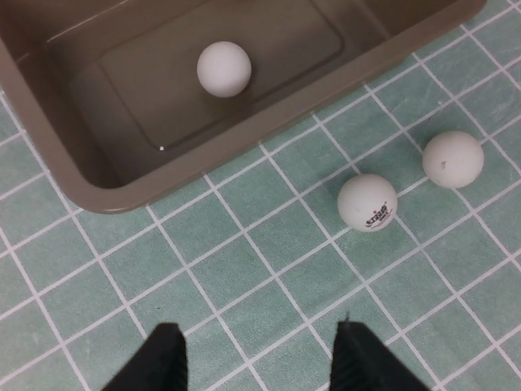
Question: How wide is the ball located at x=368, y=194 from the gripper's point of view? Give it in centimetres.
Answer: ~3.9 centimeters.

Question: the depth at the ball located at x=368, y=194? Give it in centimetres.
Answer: ~40.7 centimeters.

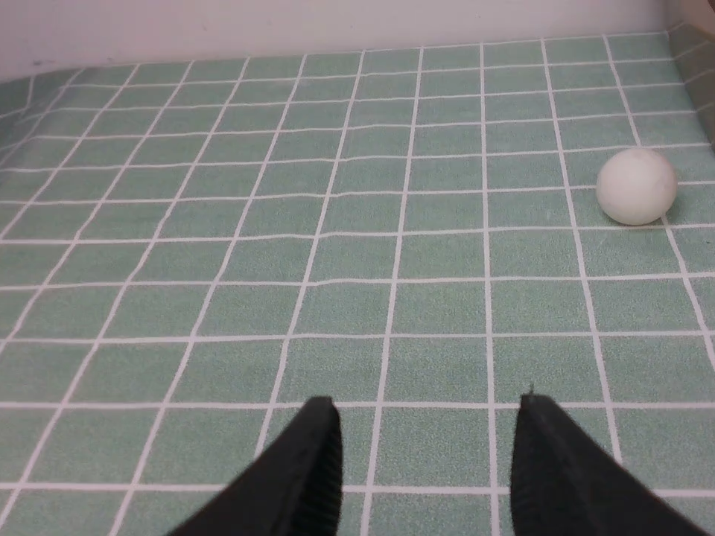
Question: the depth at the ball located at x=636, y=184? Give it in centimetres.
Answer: ~34.8 centimeters.

